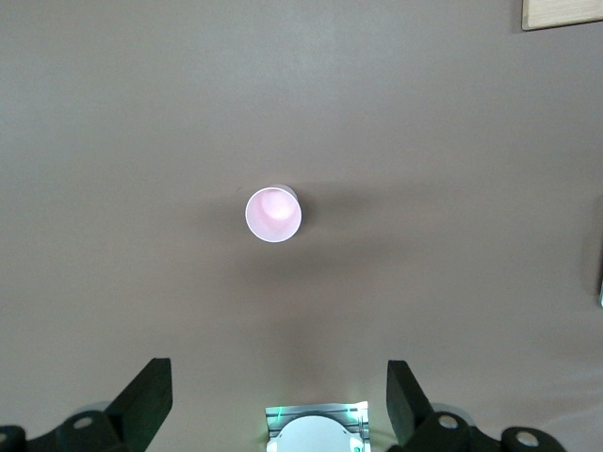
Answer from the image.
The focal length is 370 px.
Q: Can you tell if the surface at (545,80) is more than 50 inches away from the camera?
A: no
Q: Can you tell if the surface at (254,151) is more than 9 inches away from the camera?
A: yes
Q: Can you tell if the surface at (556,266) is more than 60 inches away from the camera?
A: no
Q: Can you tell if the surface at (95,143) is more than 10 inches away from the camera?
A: yes
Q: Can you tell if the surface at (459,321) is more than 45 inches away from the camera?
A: no
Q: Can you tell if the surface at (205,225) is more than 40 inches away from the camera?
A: no
